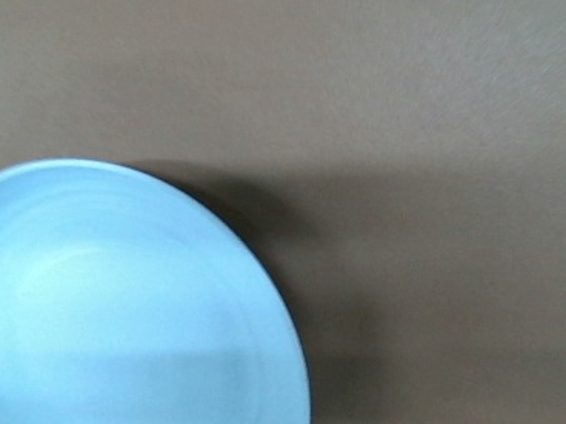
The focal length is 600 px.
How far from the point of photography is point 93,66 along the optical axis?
0.265 meters

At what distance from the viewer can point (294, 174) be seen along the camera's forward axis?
0.253 metres

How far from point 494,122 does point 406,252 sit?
6.2 cm

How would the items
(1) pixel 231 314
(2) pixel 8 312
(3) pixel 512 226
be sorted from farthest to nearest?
(2) pixel 8 312
(1) pixel 231 314
(3) pixel 512 226

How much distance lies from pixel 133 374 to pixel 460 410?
0.491 feet

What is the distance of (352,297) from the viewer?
0.255m

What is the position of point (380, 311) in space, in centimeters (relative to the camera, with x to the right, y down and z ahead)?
(4.2, 4.3, 25.3)

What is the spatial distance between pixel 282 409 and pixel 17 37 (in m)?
0.203

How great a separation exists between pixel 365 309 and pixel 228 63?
119mm

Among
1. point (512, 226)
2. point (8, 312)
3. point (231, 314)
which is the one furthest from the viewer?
point (8, 312)

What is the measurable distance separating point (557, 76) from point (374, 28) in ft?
0.235

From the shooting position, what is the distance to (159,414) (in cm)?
27.6

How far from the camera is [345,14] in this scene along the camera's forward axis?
0.790 feet

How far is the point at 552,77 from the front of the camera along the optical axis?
22.9 cm

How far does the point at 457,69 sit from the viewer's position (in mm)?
235

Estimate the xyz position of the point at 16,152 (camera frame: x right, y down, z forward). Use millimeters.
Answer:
(-125, -27, 278)

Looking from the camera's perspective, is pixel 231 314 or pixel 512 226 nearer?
pixel 512 226

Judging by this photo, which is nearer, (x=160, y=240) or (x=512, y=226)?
(x=512, y=226)

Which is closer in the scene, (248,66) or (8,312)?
(248,66)

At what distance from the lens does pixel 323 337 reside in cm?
26.0

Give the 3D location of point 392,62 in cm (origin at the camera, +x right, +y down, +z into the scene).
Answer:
(4.3, -5.9, 23.9)

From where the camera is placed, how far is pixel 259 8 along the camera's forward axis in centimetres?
24.7
